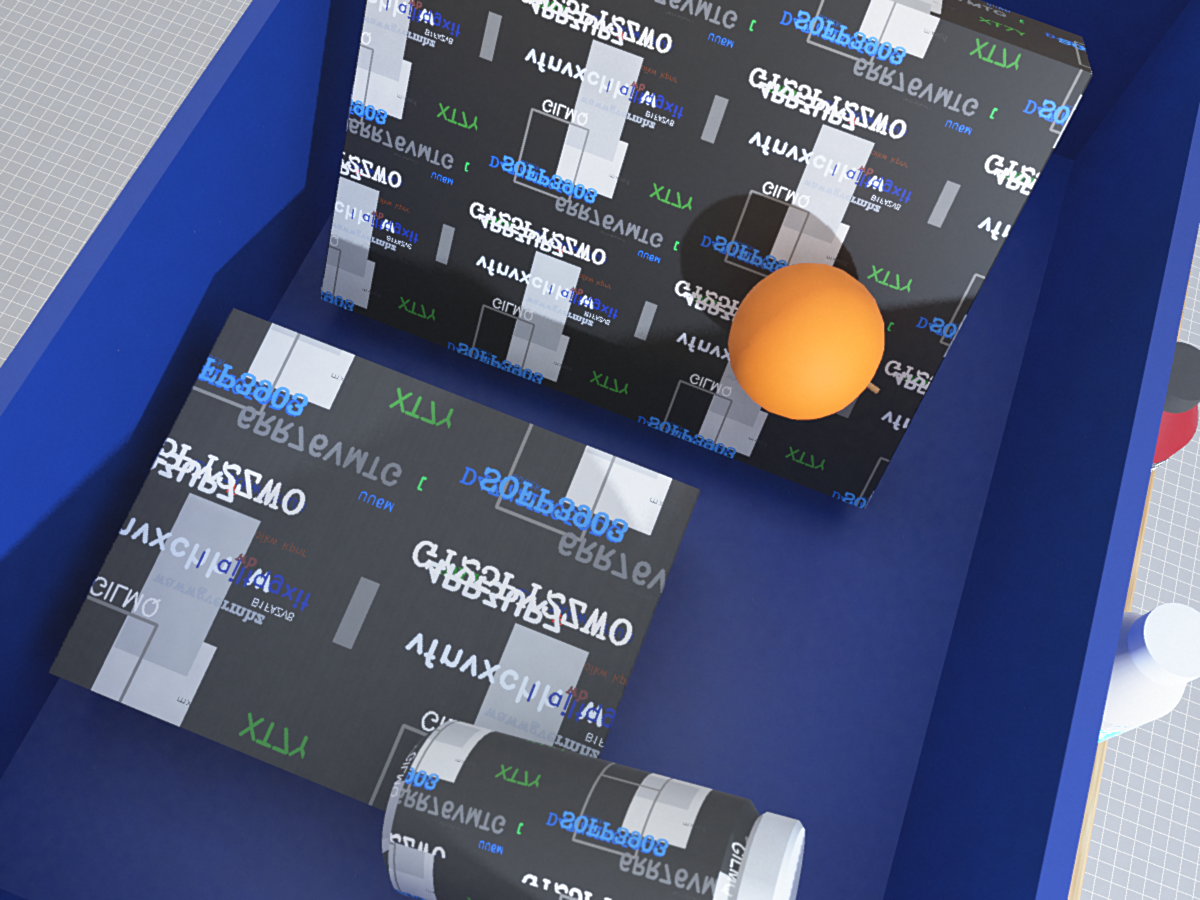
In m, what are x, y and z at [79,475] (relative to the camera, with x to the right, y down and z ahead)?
(-0.211, 0.010, 0.495)

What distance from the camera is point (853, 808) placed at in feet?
1.847

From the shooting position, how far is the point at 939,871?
48.9cm

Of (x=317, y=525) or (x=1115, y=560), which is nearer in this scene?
(x=1115, y=560)

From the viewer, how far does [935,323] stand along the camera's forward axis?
53.5 cm

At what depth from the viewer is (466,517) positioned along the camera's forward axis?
515mm

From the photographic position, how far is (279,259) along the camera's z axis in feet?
2.025

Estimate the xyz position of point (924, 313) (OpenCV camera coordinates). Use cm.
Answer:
(14.2, -6.0, 53.4)

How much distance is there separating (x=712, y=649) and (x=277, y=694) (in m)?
0.206

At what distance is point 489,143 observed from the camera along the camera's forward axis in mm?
544

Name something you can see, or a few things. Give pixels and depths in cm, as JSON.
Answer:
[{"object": "box", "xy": [689, 188], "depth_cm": 53.1}]

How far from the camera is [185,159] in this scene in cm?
48.2

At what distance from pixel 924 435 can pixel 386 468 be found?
0.957 feet

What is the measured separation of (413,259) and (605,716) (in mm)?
237

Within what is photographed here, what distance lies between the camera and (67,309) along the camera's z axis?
17.37 inches

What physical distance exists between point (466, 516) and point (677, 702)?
14.3 cm

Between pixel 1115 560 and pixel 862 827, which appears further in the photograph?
pixel 862 827

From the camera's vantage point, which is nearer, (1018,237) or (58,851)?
(58,851)
